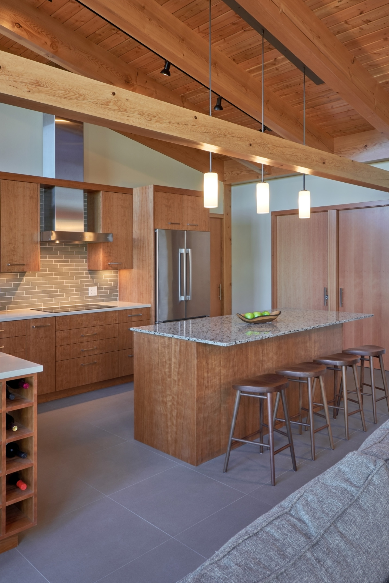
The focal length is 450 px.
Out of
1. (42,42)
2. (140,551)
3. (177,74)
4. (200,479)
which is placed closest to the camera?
(140,551)

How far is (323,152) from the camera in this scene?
4.00 meters

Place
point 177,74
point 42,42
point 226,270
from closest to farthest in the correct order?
point 42,42 → point 177,74 → point 226,270

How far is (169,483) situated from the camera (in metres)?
3.06

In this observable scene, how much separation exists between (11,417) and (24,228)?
2.81 meters

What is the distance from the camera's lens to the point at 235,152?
329 cm

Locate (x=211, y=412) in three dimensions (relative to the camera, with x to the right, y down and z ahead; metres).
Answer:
(0.13, 0.88, 3.38)

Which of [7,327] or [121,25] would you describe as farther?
[7,327]

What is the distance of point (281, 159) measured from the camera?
3.63 meters

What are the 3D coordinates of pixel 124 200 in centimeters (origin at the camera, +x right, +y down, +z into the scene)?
(-87, -115, 567)

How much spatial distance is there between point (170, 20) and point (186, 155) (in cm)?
300

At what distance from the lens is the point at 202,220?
20.4 ft

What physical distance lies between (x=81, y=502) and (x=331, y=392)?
9.62 ft

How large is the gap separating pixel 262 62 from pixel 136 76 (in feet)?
5.19

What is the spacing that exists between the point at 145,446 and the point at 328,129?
4620mm

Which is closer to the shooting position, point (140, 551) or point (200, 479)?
point (140, 551)

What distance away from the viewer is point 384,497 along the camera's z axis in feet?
4.27

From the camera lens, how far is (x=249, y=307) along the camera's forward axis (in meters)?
7.71

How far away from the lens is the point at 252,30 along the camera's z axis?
3.97 metres

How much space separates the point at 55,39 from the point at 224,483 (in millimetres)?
4089

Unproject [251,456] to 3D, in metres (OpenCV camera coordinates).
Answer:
(0.43, 1.24, 3.47)

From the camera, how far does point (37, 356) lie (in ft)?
15.5

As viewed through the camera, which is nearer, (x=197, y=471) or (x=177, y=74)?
(x=197, y=471)
